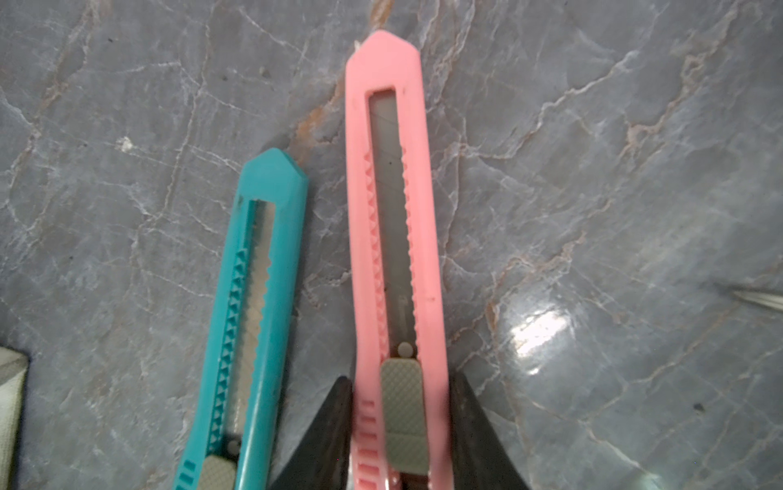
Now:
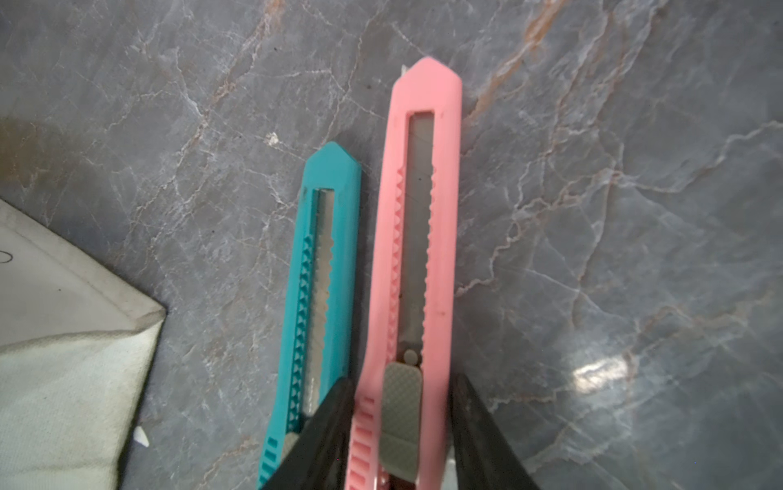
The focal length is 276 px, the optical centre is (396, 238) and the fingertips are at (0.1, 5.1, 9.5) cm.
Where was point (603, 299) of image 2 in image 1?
[466, 260]
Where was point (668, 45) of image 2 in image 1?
[490, 24]
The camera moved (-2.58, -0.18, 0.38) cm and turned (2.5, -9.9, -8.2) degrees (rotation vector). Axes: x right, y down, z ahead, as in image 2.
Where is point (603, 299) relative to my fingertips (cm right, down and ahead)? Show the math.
Match in image 1: (466, 260)
Lens distortion: small
With the camera's turn undone = (466, 260) rotated by (-2.5, 9.9, 8.2) degrees = (515, 288)
Disparity in x = 515 − 603 = -88 px
Pixels from centre = 515 − 396 = 119 px
Depth = (focal length × move right − pixels from centre × move ahead) ÷ disparity = (276 × (-2.58) − 119 × 0.38) ÷ (-88) = (-712.08 − 45.22) ÷ (-88) = -757.3 ÷ (-88) = 8.6 cm
Right of the camera = (x − centre x) × depth ÷ focal length = (603 − 396) × 8.6 ÷ 276 = 6.4 cm
Down from the camera = (y − centre y) × depth ÷ focal length = (299 − 238) × 8.6 ÷ 276 = 1.9 cm
From the fingertips = (right, down, depth) − fingertips = (6.4, 1.9, 8.6) − (0.1, 5.1, 9.5) = (6.3, -3.2, -0.9) cm
Between the fingers? no
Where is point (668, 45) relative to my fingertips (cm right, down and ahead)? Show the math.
Match in image 1: (490, 24)
Lens distortion: small
With the camera's turn undone = (490, 24) rotated by (-2.5, 9.9, 8.2) degrees = (574, 45)
Disparity in x = 574 − 668 = -94 px
Pixels from centre = 574 − 396 = 178 px
Depth = (focal length × move right − pixels from centre × move ahead) ÷ disparity = (276 × (-2.58) − 178 × 0.38) ÷ (-94) = (-712.08 − 67.64) ÷ (-94) = -779.72 ÷ (-94) = 8.3 cm
Right of the camera ≈ 8.2 cm
Down from the camera ≈ -5.5 cm
From the fingertips = (right, down, depth) − fingertips = (8.2, -5.5, 8.3) − (0.1, 5.1, 9.5) = (8.1, -10.6, -1.2) cm
Between the fingers? no
